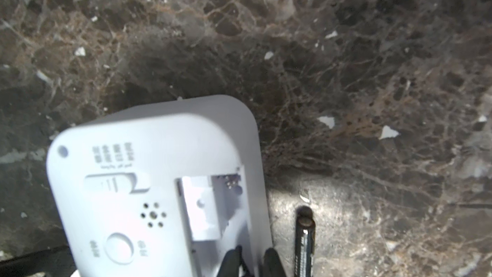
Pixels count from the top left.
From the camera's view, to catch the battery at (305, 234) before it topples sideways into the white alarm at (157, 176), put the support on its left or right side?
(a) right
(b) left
(b)
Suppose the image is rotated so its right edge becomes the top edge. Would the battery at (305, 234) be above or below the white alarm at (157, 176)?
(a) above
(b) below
(a)
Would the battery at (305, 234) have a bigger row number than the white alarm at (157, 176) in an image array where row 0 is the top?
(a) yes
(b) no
(a)
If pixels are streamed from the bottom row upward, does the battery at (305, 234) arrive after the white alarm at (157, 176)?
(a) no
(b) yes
(a)
